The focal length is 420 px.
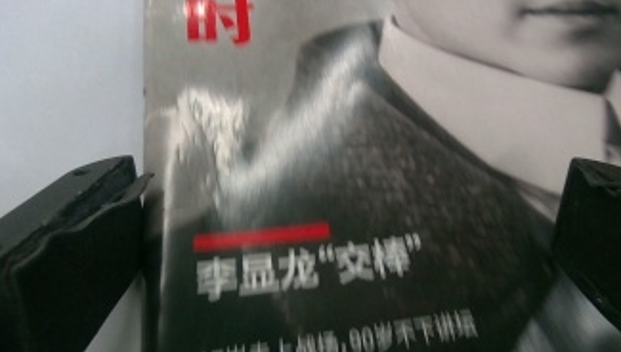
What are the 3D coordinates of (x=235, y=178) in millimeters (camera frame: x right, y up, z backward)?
(-16, -1, -88)

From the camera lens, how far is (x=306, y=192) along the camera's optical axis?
8.8cm

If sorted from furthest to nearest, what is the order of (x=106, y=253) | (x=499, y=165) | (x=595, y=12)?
(x=595, y=12)
(x=499, y=165)
(x=106, y=253)

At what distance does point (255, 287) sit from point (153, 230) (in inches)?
0.92

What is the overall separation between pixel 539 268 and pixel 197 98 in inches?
3.26

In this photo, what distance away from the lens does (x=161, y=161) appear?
0.288 ft

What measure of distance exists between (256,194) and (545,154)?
0.221 ft

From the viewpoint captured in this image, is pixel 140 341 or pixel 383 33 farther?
pixel 383 33

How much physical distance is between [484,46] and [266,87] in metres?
0.056

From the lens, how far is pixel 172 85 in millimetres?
94

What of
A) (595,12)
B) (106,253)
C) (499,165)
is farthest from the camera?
(595,12)

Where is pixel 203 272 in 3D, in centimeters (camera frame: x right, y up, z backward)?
(-2.1, -1.9, -8.1)

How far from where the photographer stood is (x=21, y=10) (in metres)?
0.117

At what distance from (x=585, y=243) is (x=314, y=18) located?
7.8cm

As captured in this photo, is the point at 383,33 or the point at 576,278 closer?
the point at 576,278

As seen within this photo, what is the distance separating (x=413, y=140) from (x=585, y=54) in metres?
0.056

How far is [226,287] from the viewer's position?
0.080 metres

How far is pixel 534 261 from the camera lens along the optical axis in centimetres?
8.7

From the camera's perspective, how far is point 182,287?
0.080 m

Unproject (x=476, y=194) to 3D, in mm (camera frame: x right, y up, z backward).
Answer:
(37, -4, -91)

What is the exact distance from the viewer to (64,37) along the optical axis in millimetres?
115

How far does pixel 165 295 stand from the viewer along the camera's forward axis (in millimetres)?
79
